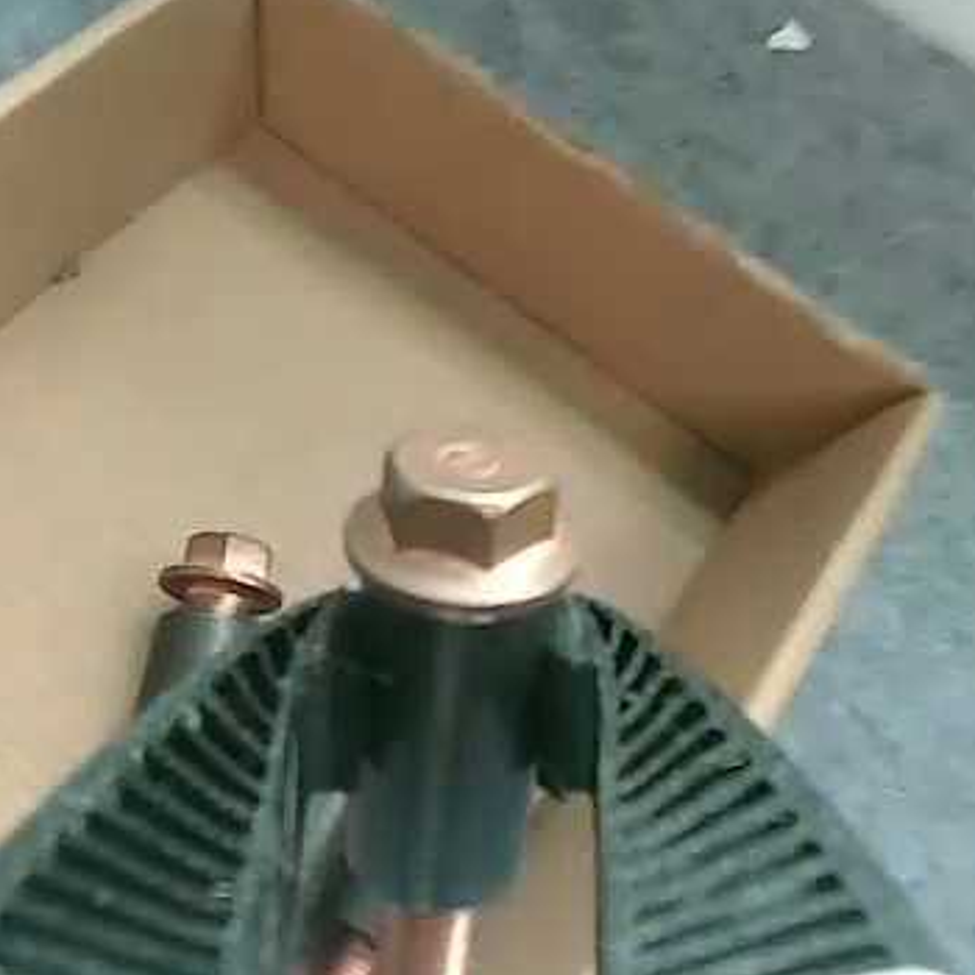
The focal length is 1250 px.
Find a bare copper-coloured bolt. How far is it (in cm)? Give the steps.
Position in the image: (461, 536)
Opposite edges: (346, 526), (564, 526)
Span in the image = 564 − 346 = 218 px
True span ≈ 1.9 cm
Depth = focal length × true span / span in the image = 1250 × 1.9 / 218 = 10.9 cm
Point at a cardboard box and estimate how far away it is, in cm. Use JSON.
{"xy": [243, 243], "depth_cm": 25.6}
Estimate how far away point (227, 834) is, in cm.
8.8
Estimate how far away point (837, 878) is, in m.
0.085
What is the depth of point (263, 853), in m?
0.087
